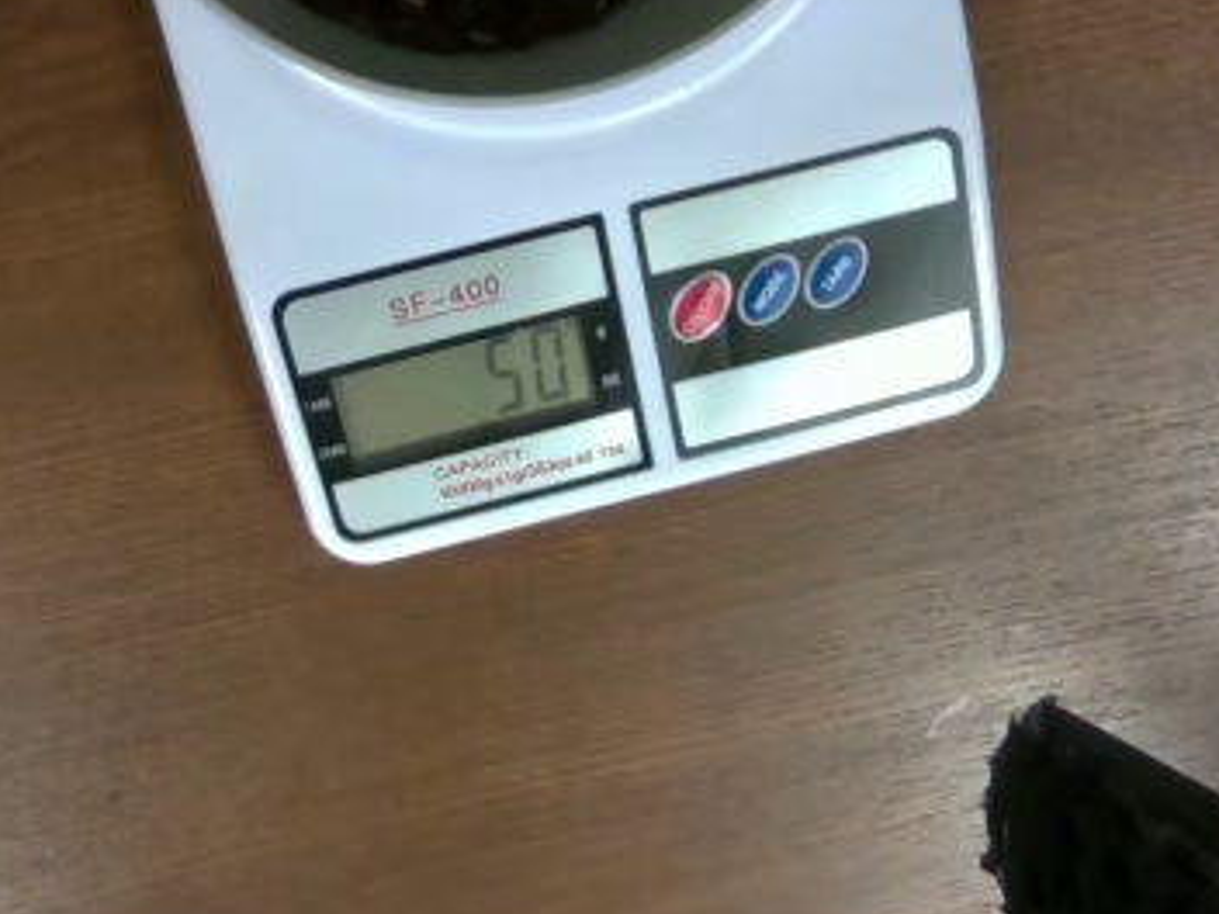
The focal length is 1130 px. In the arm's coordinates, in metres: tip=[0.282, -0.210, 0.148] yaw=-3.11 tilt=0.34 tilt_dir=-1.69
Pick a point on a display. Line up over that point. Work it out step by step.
Display: at (510, 375)
Spot straight below the gripper: (445, 443)
Gap right in the picture ≈ 0.013 m
Gap up in the picture ≈ 0.015 m
Picture right, in the arm's axes = (cos(yaw), sin(yaw)) = (cos(-3.11), sin(-3.11)) = (-1.000, -0.032)
Picture up, in the arm's axes = (-sin(yaw), cos(yaw)) = (0.032, -1.000)
Move = gap right × picture right + gap up × picture up = 0.013 × (-1.000, -0.032) + 0.015 × (0.032, -1.000) = (-0.013, -0.015) m
Target = tip + move = (0.282, -0.210) + (-0.013, -0.015) = (0.269, -0.225) m
Length of the move = √((-0.013)² + (-0.015)²) = 0.01985 m
Lined up already (within 0.02 m)? 0.01985 < 0.02, so yes
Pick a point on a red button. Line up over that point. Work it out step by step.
Red button: at (704, 296)
Spot straight below the gripper: (445, 443)
Gap right in the picture ≈ 0.052 m
Gap up in the picture ≈ 0.031 m
Picture right, in the arm's axes = (cos(yaw), sin(yaw)) = (cos(-3.11), sin(-3.11)) = (-1.000, -0.032)
Picture up, in the arm's axes = (-sin(yaw), cos(yaw)) = (0.032, -1.000)
Move = gap right × picture right + gap up × picture up = 0.052 × (-1.000, -0.032) + 0.031 × (0.032, -1.000) = (-0.051, -0.033) m
Target = tip + move = (0.282, -0.210) + (-0.051, -0.033) = (0.231, -0.243) m
Length of the move = √((-0.051)² + (-0.033)²) = 0.061 m
Lined up already (within 0.02 m)? 0.061 ≥ 0.02, so no
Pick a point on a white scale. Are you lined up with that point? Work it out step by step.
White scale: at (635, 296)
Spot straight below the gripper: (445, 443)
Gap right in the picture ≈ 0.038 m
Gap up in the picture ≈ 0.031 m
Picture right, in the arm's axes = (cos(yaw), sin(yaw)) = (cos(-3.11), sin(-3.11)) = (-1.000, -0.032)
Picture up, in the arm's axes = (-sin(yaw), cos(yaw)) = (0.032, -1.000)
Move = gap right × picture right + gap up × picture up = 0.038 × (-1.000, -0.032) + 0.031 × (0.032, -1.000) = (-0.037, -0.032) m
Target = tip + move = (0.282, -0.210) + (-0.037, -0.032) = (0.245, -0.242) m
Length of the move = √((-0.037)² + (-0.032)²) = 0.049 m
Lined up (within 0.02 m)? 0.049 ≥ 0.02, so no
